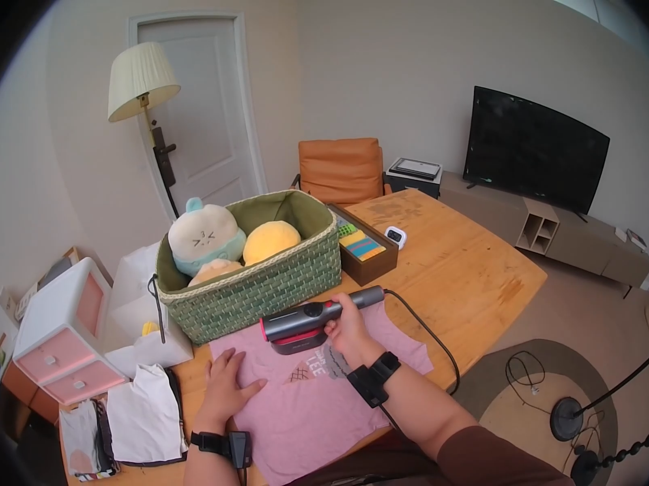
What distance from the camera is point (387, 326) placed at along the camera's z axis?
0.495 metres

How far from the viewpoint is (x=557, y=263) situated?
3.880ft

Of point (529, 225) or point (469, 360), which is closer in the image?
point (469, 360)

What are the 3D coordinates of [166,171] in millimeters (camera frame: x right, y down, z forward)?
(-997, -457, 1297)

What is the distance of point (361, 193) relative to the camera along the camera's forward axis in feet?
5.393

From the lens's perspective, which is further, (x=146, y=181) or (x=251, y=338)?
(x=146, y=181)

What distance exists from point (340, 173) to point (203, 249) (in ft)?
3.995

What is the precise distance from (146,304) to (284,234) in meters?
0.393

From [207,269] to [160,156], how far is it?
3.863 feet

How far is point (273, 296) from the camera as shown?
505mm

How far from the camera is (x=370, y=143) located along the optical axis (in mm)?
1593

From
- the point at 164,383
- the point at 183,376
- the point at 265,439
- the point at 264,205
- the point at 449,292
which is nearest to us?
the point at 265,439

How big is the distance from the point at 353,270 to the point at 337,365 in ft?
0.740

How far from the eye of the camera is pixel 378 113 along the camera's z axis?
161.0cm

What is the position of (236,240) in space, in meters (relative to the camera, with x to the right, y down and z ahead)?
(-0.226, -0.008, 0.617)

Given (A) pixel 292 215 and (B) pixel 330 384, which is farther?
(A) pixel 292 215

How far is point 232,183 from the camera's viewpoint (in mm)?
1790

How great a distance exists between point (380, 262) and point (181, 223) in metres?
0.485

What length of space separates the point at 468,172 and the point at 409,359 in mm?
1588

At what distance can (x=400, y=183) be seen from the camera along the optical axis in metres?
1.608

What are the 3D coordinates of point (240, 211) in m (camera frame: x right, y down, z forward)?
(-0.234, -0.088, 0.665)

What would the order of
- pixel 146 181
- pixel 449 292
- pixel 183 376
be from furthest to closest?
pixel 146 181 → pixel 449 292 → pixel 183 376

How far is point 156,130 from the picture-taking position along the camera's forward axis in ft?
3.779
